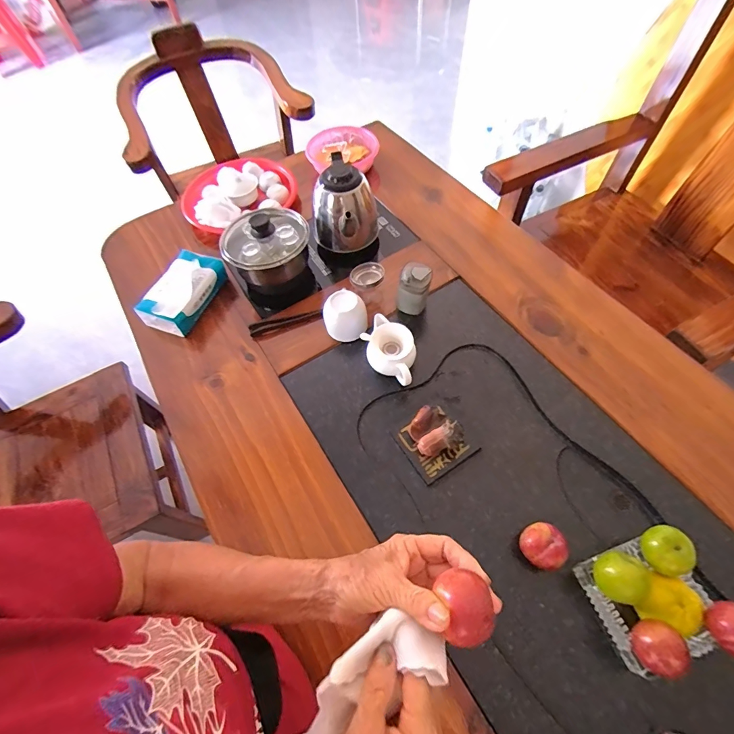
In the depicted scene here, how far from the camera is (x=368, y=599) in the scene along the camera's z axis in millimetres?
298

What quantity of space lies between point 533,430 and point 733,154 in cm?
100.7

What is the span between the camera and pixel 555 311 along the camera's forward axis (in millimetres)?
702

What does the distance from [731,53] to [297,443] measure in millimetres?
1515

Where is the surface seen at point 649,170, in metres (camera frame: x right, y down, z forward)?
(0.967, -0.671, 1.313)

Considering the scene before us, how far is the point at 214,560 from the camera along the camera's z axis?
347 millimetres

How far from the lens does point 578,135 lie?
3.604 ft

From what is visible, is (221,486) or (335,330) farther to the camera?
(335,330)

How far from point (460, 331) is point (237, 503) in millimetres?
463

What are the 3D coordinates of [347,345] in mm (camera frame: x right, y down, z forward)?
(-35, -38, 689)

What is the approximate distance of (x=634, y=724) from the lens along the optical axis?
0.420m

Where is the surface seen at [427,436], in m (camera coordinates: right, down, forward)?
(0.090, 0.103, 0.574)

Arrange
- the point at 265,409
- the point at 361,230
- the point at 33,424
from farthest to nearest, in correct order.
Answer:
1. the point at 33,424
2. the point at 361,230
3. the point at 265,409

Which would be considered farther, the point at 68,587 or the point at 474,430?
the point at 474,430

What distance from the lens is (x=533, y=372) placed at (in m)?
0.643

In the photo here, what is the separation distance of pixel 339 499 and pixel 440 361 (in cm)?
28.4

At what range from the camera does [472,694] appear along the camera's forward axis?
0.433 m

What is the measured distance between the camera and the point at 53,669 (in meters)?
0.206

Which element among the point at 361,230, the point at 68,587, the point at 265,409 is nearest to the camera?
the point at 68,587

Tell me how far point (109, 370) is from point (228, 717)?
3.379ft

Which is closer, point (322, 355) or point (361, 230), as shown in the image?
point (322, 355)

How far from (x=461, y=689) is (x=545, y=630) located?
0.124 meters

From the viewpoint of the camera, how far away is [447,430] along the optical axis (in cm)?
55.8
